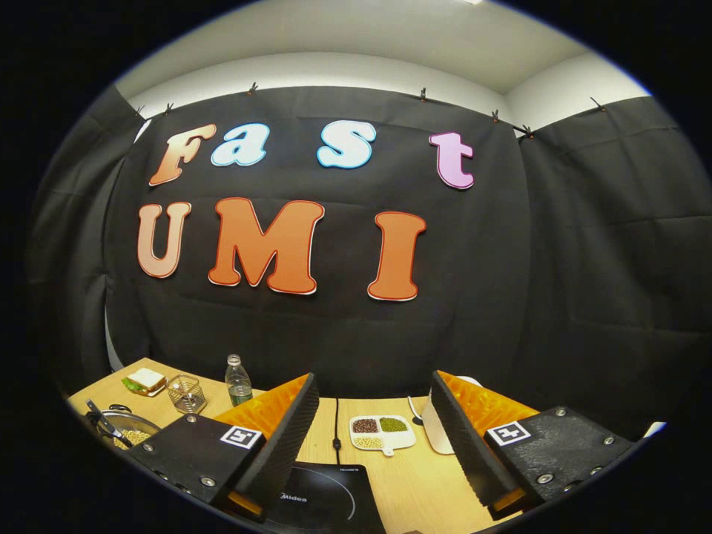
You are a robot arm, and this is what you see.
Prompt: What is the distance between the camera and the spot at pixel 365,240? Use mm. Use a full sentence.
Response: The range from the camera to the spot at pixel 365,240 is 650 mm.

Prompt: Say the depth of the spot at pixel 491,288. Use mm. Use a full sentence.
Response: Judging by eye, the spot at pixel 491,288 is 703 mm from the camera.

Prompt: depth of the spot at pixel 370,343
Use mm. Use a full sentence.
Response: The estimated depth of the spot at pixel 370,343 from the camera is 664 mm.

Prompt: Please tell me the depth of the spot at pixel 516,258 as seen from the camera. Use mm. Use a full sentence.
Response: The camera is separated from the spot at pixel 516,258 by 710 mm.

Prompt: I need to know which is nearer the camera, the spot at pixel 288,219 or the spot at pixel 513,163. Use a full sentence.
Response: Weighing the spot at pixel 288,219 against the spot at pixel 513,163 for camera distance, the nearer is the spot at pixel 288,219.

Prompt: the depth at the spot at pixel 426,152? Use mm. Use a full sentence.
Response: From the viewpoint of this photo, the spot at pixel 426,152 is 673 mm away.

